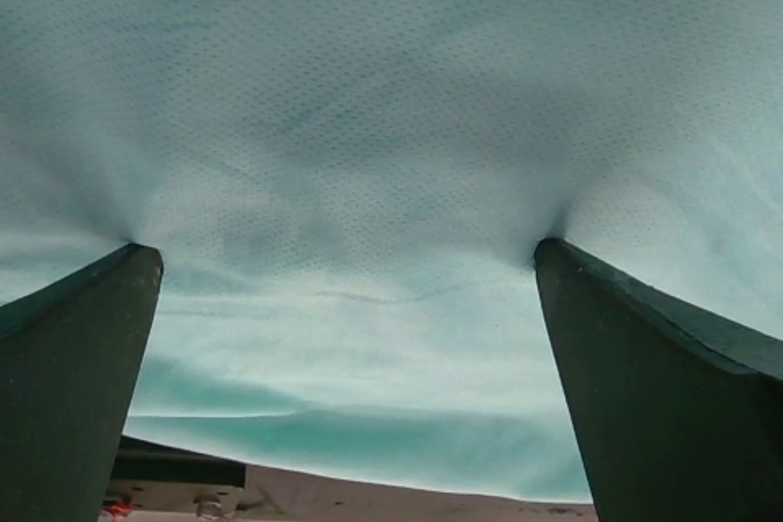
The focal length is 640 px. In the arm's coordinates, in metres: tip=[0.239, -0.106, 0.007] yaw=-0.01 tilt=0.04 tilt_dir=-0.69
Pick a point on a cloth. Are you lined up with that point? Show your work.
Cloth: pixel (350, 69)
Where the gripper would land: (346, 249)
Error right in the picture ≈ 0.001 m
Error up in the picture ≈ 0.058 m
Picture right, in the arm's axes = (cos(yaw), sin(yaw)) = (cos(-0.01), sin(-0.01)) = (1.000, -0.010)
Picture up, in the arm's axes = (-sin(yaw), cos(yaw)) = (0.010, 1.000)
Move = error right × picture right + error up × picture up = 0.001 × (1.000, -0.010) + 0.058 × (0.010, 1.000) = (0.002, 0.058) m
Target = tip + move = (0.239, -0.106) + (0.002, 0.058) = (0.241, -0.048) m
Length of the move = √(0.002² + 0.058²) = 0.058 m
Lined up (within 0.02 m)? 0.058 ≥ 0.02, so no
